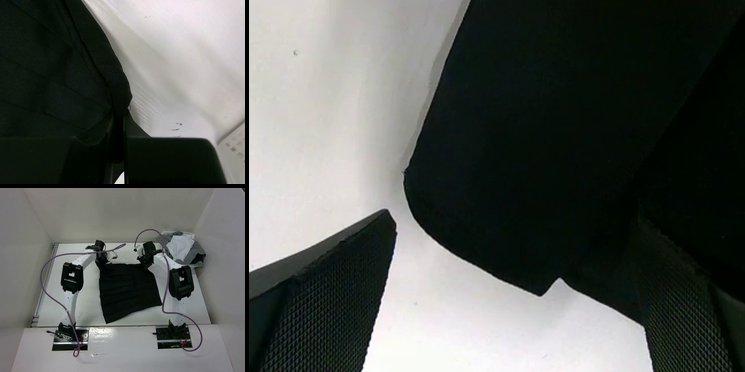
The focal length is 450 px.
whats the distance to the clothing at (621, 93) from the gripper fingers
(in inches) 2.1 inches
